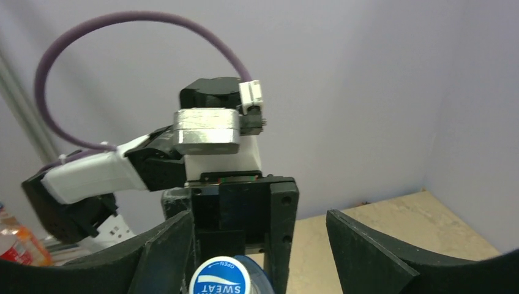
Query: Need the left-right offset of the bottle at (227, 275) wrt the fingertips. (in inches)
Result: left 0.6 in
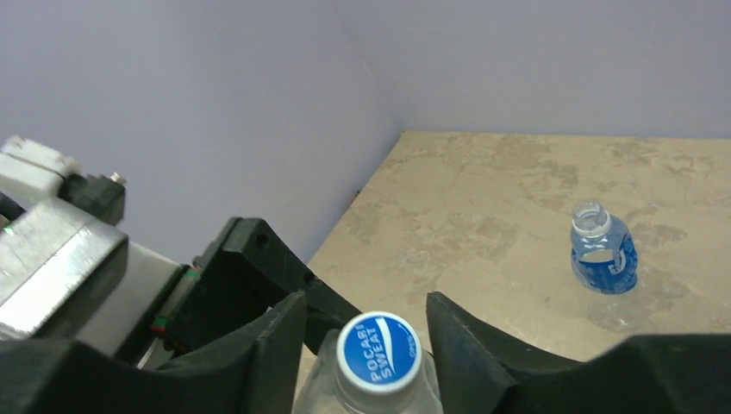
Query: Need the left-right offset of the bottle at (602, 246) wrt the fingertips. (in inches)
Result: right 8.7 in
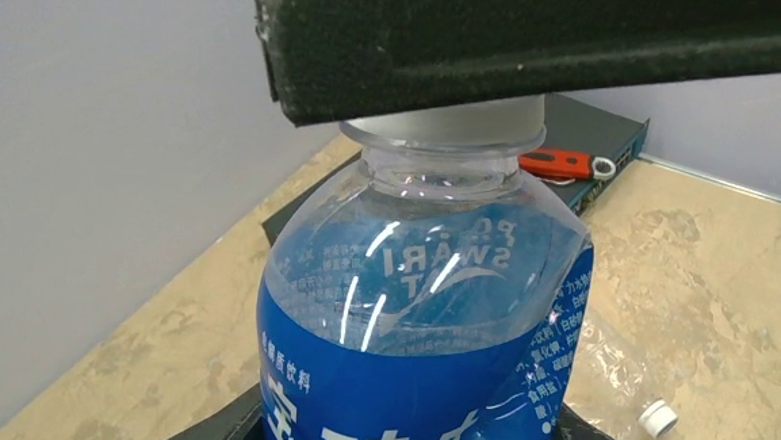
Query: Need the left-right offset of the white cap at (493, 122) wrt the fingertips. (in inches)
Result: right 0.6 in
